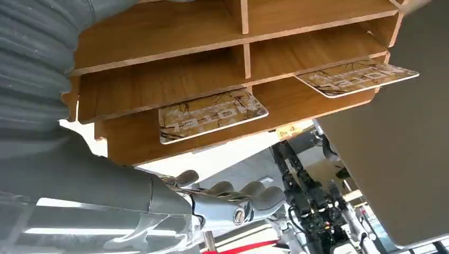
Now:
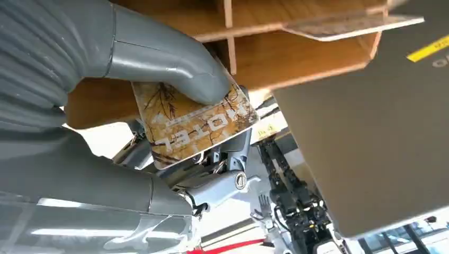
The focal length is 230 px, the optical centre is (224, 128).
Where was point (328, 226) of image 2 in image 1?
[343, 227]
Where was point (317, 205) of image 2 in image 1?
[332, 205]
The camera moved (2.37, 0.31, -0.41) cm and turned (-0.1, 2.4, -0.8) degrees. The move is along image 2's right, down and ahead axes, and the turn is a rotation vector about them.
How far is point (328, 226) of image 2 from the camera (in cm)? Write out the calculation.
In image 1: (343, 227)
Lens distortion: small
Without the rotation = (343, 227) rotated by (0.1, -2.4, 0.8) degrees = (330, 226)
Shift in x = 330 - 328 = 2 px, too small to triangulate
Depth by eye ≈ 189.6 cm
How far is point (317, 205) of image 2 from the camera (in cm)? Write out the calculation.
In image 1: (332, 205)
Lens distortion: small
Without the rotation = (332, 205) rotated by (0.1, -2.4, 0.8) degrees = (319, 205)
Shift in x = 319 - 317 = 2 px, too small to triangulate
Depth by eye ≈ 200.4 cm
